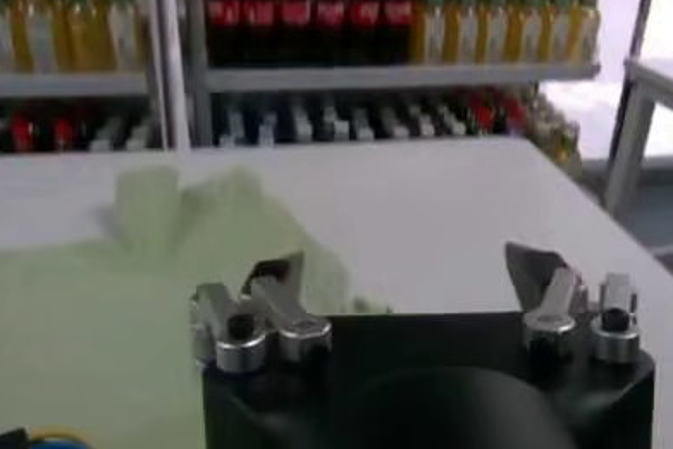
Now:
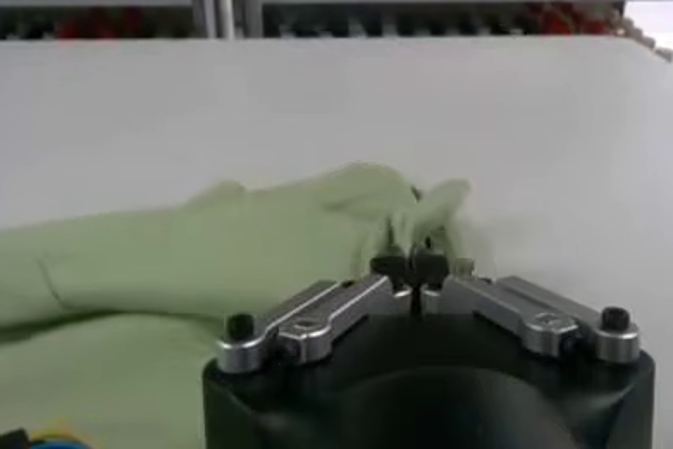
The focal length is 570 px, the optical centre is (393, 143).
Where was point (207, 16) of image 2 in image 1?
[160, 106]
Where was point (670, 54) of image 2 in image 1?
[577, 127]
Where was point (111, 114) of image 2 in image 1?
[100, 230]
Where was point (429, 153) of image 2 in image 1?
[360, 256]
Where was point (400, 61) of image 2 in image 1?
[337, 168]
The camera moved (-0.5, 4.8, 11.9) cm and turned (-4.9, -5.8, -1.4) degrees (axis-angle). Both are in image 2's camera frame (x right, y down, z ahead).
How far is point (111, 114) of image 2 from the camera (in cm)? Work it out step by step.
In image 1: (100, 230)
Lens distortion: small
With the camera's turn undone = (100, 230) rotated by (4.9, 5.8, 1.4) degrees = (170, 172)
Disparity in x = 170 − 111 = 59 px
Pixels from centre = 170 − 393 = -223 px
Depth = (focal length × move right − pixels from centre × move ahead) / disparity = (570 × (-0.5) − (-223) × 11.9) / 59 = (-285 − (-2653.7)) / 59 = 2368.7 / 59 = 40.1 cm
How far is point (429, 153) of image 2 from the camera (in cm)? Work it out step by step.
In image 1: (360, 256)
Lens distortion: small
With the camera's turn undone = (360, 256) rotated by (4.9, 5.8, 1.4) degrees = (416, 206)
Disparity in y = 206 − 153 = 53 px
Pixels from centre = 206 − 143 = 63 px
Depth = (focal length × move down − pixels from centre × move ahead) / disparity = (570 × 4.8 − 63 × 11.9) / 53 = (2736 − 749.7) / 53 = 1986.3 / 53 = 37.5 cm
